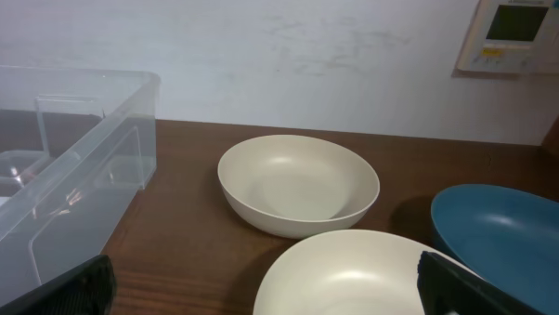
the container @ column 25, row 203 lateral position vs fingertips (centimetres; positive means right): -15
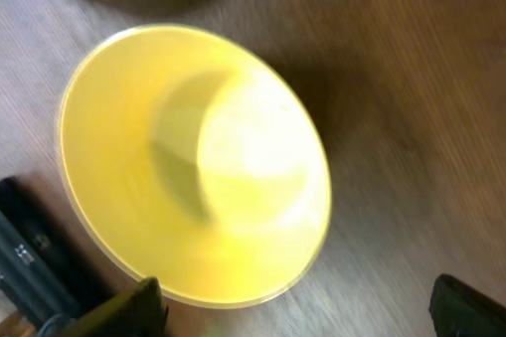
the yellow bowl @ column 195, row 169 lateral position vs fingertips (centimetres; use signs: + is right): -6
